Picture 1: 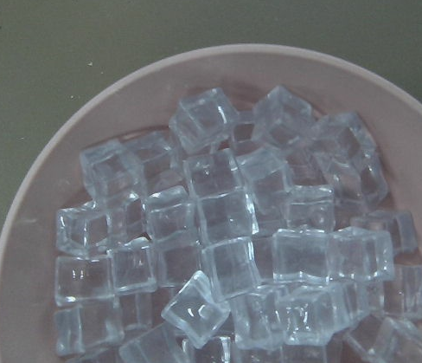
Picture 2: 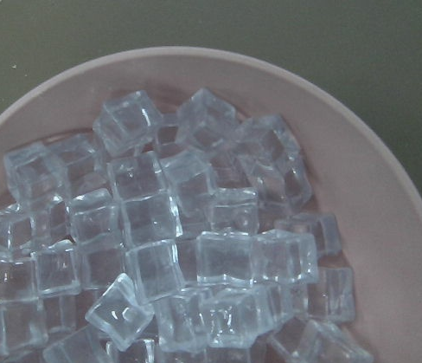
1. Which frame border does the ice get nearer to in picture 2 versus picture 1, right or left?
left
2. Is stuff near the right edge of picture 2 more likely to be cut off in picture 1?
yes
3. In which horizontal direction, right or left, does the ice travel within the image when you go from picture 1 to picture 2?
left
